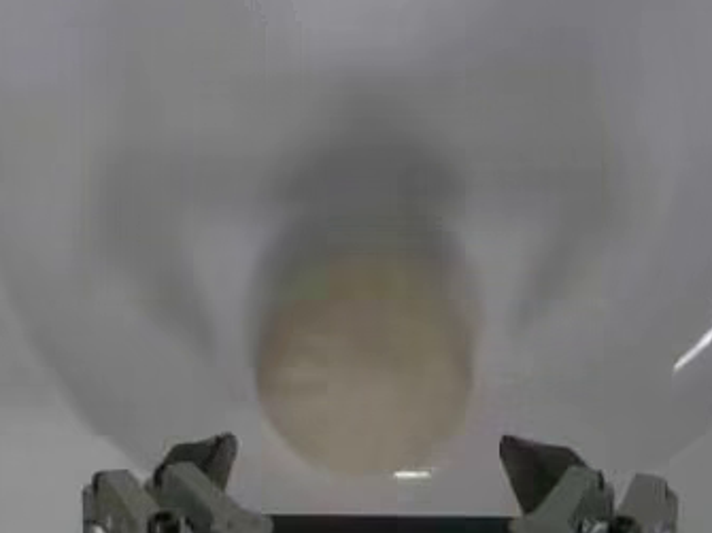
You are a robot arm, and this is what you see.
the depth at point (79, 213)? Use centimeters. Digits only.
26.1
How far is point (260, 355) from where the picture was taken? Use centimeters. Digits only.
27.1
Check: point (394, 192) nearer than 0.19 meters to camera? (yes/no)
No
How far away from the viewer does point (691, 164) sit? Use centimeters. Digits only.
28.6
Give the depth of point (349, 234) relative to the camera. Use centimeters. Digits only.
27.3
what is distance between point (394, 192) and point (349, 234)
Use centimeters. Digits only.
2.4
